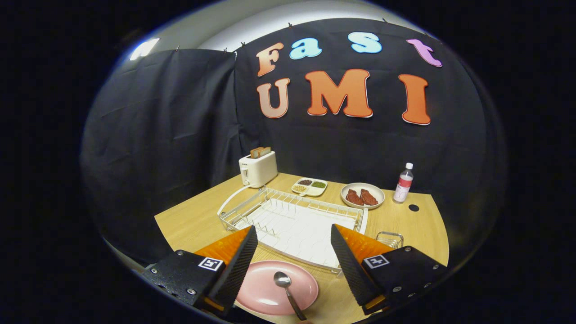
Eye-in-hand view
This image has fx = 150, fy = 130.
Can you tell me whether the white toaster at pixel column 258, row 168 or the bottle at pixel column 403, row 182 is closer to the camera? bottle
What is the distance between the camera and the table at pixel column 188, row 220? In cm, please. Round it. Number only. 43
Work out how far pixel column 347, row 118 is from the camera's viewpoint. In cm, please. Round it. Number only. 66
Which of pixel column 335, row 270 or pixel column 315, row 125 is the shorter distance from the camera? pixel column 335, row 270
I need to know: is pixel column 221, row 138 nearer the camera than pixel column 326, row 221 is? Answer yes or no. no
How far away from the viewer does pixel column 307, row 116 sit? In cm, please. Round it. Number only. 78
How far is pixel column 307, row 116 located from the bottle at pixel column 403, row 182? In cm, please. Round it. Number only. 62
